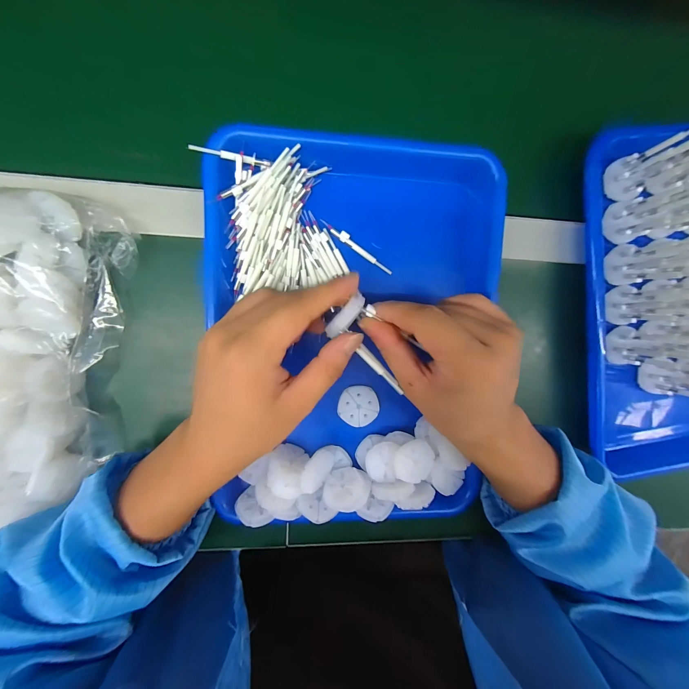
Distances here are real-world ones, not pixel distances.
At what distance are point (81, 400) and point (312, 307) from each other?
0.743 feet

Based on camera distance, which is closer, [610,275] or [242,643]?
[242,643]

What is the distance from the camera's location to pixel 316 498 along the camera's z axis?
0.262 meters

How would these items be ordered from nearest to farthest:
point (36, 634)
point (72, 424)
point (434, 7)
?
point (36, 634) → point (72, 424) → point (434, 7)

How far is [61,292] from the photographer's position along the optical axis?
22.0cm

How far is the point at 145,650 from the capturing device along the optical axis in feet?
0.708

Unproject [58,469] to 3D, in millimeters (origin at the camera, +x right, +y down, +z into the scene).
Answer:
(-234, 102, 239)

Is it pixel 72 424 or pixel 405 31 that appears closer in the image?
pixel 72 424

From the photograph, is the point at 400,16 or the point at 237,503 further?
the point at 400,16

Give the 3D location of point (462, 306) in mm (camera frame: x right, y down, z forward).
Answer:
(87, -28, 216)

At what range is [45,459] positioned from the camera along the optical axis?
0.232 m

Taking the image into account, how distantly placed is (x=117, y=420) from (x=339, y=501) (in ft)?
0.697

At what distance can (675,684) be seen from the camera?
7.32 inches

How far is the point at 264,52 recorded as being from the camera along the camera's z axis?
571 mm

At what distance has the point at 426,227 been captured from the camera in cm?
27.5

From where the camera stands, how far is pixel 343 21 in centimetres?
58.0

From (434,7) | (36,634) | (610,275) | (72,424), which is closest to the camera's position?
(36,634)

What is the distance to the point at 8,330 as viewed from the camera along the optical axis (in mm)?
218

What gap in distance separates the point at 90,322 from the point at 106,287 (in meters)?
0.031

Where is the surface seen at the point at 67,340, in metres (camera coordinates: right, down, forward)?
(-0.218, -0.003, 0.230)

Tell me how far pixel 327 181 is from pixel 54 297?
23.2 cm

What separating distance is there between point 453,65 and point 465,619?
0.896 m

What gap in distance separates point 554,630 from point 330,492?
19.5 cm
